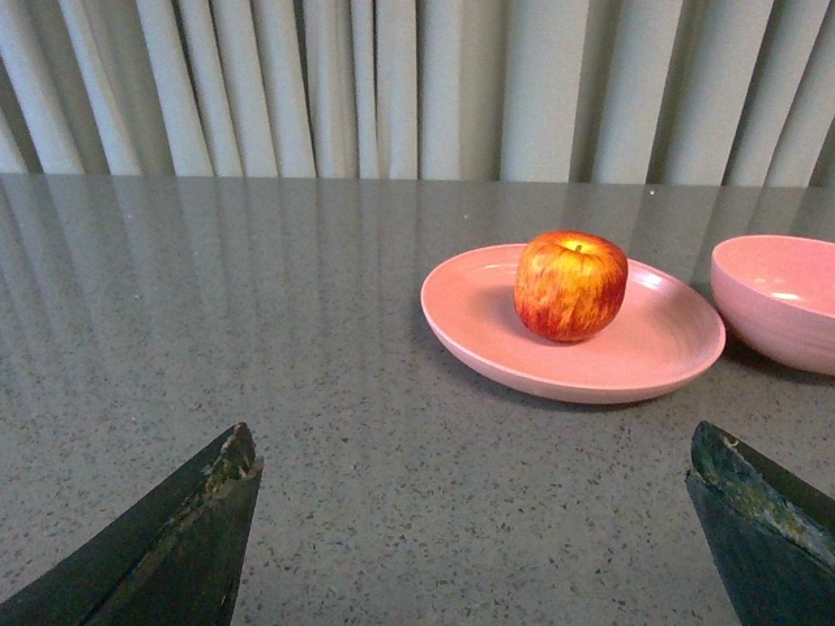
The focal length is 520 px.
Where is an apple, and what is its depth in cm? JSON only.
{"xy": [572, 273], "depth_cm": 30.7}
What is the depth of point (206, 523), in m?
0.08
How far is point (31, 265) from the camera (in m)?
0.46
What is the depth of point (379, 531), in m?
0.22
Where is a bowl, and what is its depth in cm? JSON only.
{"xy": [773, 281], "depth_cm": 38.9}
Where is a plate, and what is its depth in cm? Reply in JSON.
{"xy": [666, 338], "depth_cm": 34.9}
